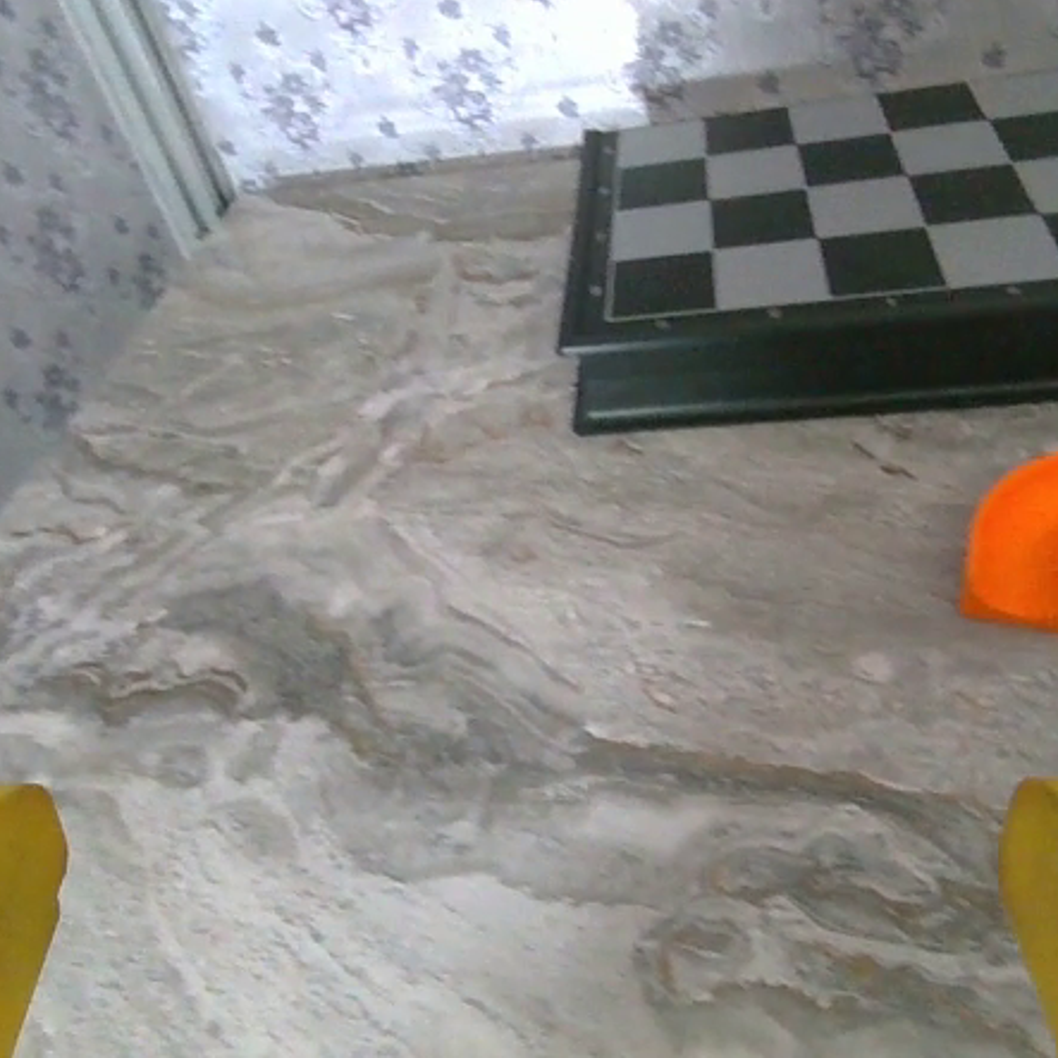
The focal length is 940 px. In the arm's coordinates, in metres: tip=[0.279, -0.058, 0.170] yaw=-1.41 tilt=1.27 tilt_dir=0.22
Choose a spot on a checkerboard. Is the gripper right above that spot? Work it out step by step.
Checkerboard: at (1004, 185)
Spot straight below the gripper: below the image
Gap right in the image ≈ 0.172 m
Gap up in the image ≈ 0.303 m
Image right, in the arm's axes = (cos(yaw), sin(yaw)) = (cos(-1.41), sin(-1.41)) = (0.160, -0.987)
Image up, in the arm's axes = (-sin(yaw), cos(yaw)) = (0.987, 0.160)
Move = gap right × image right + gap up × image up = 0.172 × (0.160, -0.987) + 0.303 × (0.987, 0.160) = (0.327, -0.121) m
Target = tip + move = (0.279, -0.058) + (0.327, -0.121) = (0.606, -0.179) m
Length of the move = √(0.327² + (-0.121)²) = 0.349 m
Lined up (within 0.02 m)? 0.349 ≥ 0.02, so no
